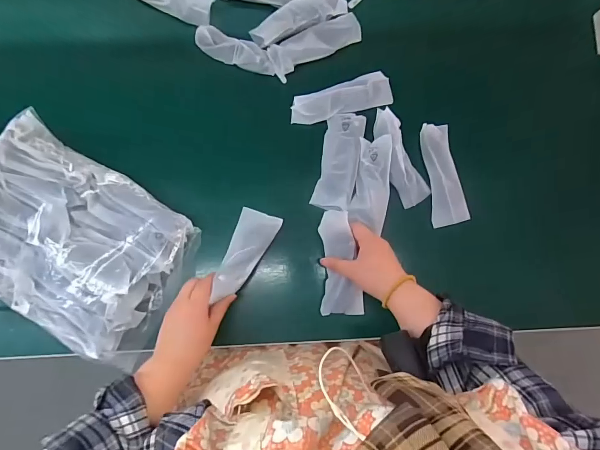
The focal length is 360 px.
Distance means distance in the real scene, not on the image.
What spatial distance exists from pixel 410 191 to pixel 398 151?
0.195 ft

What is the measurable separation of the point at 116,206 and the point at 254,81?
15.71 inches

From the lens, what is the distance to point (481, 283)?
973mm

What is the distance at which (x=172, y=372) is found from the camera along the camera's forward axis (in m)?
0.39

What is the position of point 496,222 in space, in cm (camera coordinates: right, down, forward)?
(49.8, -0.5, 91.3)

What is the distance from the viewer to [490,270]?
0.95 meters

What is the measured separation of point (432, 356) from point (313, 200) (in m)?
0.26

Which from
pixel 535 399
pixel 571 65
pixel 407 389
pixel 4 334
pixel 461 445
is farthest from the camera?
pixel 571 65

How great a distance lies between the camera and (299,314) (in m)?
0.56

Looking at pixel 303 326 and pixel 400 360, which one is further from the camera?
pixel 303 326

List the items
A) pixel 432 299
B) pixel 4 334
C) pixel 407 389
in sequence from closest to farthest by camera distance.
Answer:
pixel 407 389, pixel 432 299, pixel 4 334

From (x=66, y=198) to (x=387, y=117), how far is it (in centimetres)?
44.6

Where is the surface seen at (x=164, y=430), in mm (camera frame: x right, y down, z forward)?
(-87, 132, 231)

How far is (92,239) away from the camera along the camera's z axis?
0.47 metres

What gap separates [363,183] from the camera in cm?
51.6

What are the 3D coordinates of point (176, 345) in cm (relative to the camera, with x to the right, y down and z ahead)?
(-13.8, 13.5, 40.2)

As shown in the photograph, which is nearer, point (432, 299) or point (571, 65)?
point (432, 299)

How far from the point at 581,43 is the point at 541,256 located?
0.46 m

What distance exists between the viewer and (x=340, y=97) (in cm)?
51.8

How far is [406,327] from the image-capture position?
0.43 metres

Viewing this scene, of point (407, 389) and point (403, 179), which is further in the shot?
point (403, 179)

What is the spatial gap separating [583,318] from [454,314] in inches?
23.90

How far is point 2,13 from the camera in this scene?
73.4 centimetres
